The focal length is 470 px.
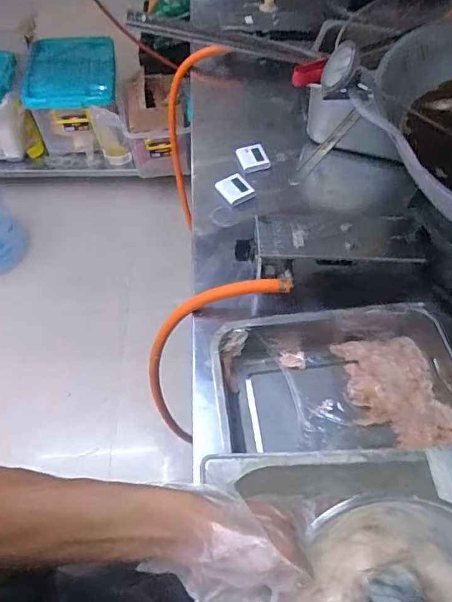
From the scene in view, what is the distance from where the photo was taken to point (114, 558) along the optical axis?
344mm

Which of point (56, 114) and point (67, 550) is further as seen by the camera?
point (56, 114)

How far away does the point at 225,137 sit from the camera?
3.150 feet

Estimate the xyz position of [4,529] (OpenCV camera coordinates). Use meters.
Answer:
(-0.152, 0.156, 0.333)

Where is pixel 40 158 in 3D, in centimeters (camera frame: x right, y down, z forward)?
(-81.5, -62.9, 203.2)

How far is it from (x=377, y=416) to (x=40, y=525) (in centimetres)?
42.0

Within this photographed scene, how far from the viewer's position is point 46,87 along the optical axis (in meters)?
1.774

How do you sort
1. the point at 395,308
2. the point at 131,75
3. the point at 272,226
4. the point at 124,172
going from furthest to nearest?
1. the point at 124,172
2. the point at 131,75
3. the point at 272,226
4. the point at 395,308

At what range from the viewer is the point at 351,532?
0.399 metres

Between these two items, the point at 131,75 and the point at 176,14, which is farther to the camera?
the point at 131,75

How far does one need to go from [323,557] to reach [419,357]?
1.139 ft

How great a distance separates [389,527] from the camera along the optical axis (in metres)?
0.396

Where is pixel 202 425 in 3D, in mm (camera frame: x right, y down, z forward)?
(-30, 160, 616)

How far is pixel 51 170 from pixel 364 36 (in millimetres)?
1543

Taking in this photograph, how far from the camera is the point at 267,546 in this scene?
0.311 meters

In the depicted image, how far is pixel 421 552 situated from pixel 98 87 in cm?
192.4

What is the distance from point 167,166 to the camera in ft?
6.504

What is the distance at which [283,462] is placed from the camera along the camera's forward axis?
1.428 ft

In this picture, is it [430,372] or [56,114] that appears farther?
[56,114]

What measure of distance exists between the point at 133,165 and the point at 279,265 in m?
1.517

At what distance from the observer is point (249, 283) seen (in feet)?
2.178

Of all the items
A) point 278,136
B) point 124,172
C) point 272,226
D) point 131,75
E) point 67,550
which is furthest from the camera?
point 124,172

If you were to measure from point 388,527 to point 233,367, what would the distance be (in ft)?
0.958
